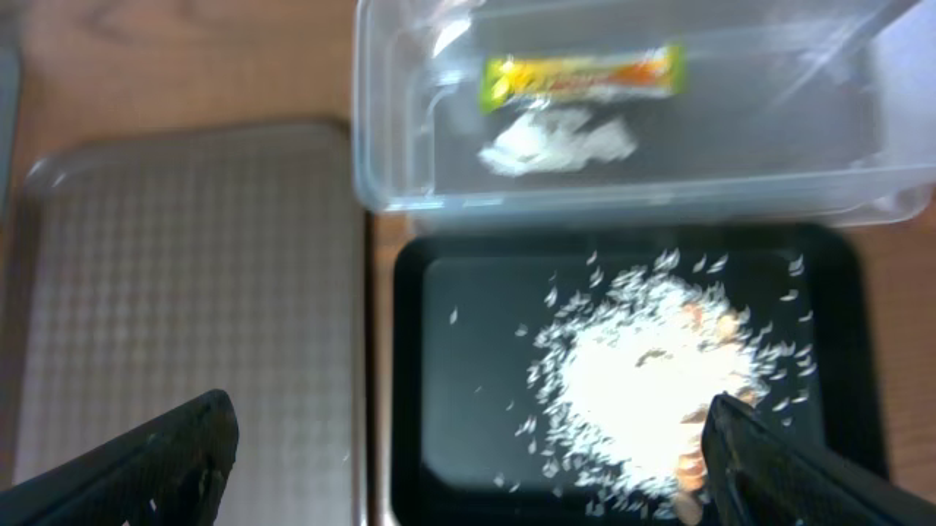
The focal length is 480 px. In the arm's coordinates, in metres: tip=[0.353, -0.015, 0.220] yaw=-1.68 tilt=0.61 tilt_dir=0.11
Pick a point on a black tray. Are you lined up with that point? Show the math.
Black tray: at (478, 275)
Spot straight below the gripper: (515, 370)
Error right in the image ~ -0.025 m
Error up in the image ~ 0.064 m
Image right, in the arm's axes = (cos(yaw), sin(yaw)) = (cos(-1.68), sin(-1.68)) = (-0.109, -0.994)
Image up, in the arm's axes = (-sin(yaw), cos(yaw)) = (0.994, -0.109)
Move = error right * image right + error up * image up = -0.025 * (-0.109, -0.994) + 0.064 * (0.994, -0.109) = (0.066, 0.018) m
New position = tip + move = (0.353, -0.015) + (0.066, 0.018) = (0.419, 0.003) m
Length of the move = sqrt(0.066**2 + 0.018**2) = 0.068 m
Lined up (within 0.02 m)? 0.068 >= 0.02, so no
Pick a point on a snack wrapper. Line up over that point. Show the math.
Snack wrapper: at (635, 75)
Spot straight below the gripper: (515, 370)
Error right in the image ~ 0.082 m
Error up in the image ~ 0.194 m
Image right, in the arm's axes = (cos(yaw), sin(yaw)) = (cos(-1.68), sin(-1.68)) = (-0.109, -0.994)
Image up, in the arm's axes = (-sin(yaw), cos(yaw)) = (0.994, -0.109)
Move = error right * image right + error up * image up = 0.082 * (-0.109, -0.994) + 0.194 * (0.994, -0.109) = (0.184, -0.103) m
New position = tip + move = (0.353, -0.015) + (0.184, -0.103) = (0.537, -0.118) m
Length of the move = sqrt(0.184**2 + (-0.103)**2) = 0.211 m
Lined up before moving (within 0.02 m)? 0.211 >= 0.02, so no
